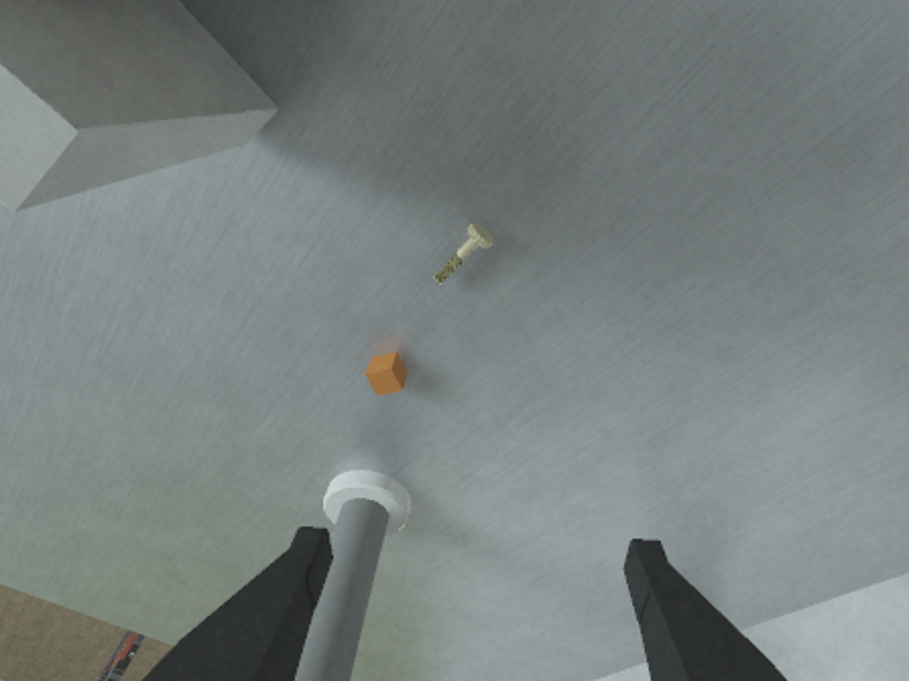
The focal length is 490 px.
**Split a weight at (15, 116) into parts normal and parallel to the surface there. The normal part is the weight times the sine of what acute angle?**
Approximately 77 deg

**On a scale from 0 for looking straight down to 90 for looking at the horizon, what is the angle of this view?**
Approximately 34 deg

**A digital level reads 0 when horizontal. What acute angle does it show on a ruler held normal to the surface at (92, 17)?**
Approximately 13 deg

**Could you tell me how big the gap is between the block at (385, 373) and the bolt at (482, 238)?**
Approximately 8.1 cm

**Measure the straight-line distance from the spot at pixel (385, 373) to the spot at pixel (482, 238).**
Approximately 13.6 cm

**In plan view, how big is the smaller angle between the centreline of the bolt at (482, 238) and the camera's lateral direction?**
Approximately 50 deg

